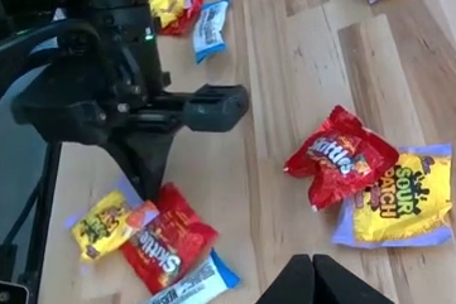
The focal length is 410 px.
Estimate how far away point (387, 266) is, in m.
0.275
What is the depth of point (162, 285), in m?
0.327
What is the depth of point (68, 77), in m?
0.259
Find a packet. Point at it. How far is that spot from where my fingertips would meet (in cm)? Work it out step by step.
Where the fingertips would meet: at (316, 272), depth ≈ 10.9 cm
Packet: at (393, 215), depth ≈ 27.6 cm
Forward = object depth - fingertip depth = 27.6 - 10.9 = 16.7 cm
Right of the fingertips ≈ 6.8 cm
Down from the fingertips ≈ -1.0 cm
Straight-line distance = √(forward² + right² + down²) = √(16.7² + 6.8² + (-1.0)²) = 18.1 cm
